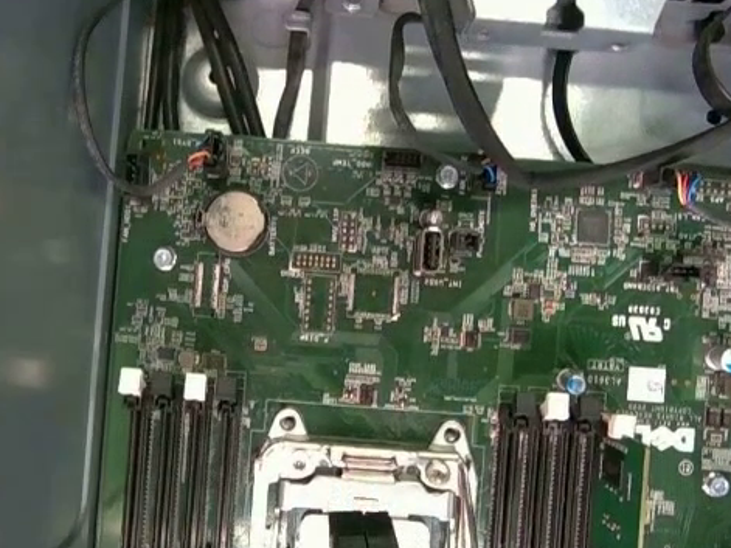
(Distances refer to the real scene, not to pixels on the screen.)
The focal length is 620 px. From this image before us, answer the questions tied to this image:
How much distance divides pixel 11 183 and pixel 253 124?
0.319 feet

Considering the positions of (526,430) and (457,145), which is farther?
(457,145)

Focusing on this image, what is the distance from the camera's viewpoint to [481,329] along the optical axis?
214mm

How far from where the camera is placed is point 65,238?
0.563 feet

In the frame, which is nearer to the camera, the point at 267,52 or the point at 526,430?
the point at 526,430

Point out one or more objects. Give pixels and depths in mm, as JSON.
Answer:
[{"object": "coin cell battery", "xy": [236, 219], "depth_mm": 203}]

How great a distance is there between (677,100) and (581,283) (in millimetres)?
81

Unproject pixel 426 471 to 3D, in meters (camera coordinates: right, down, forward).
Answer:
(0.020, 0.065, 0.204)

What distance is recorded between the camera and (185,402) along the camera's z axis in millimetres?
198

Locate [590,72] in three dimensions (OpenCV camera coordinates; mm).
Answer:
(83, -74, 233)

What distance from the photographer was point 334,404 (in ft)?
0.686

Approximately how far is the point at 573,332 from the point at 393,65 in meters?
0.112

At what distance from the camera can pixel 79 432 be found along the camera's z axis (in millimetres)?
190

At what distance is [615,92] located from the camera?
9.19 inches

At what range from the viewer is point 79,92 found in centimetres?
16.7

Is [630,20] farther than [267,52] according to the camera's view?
No

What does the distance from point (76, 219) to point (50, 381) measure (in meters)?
0.048

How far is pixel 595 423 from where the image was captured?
8.18 inches
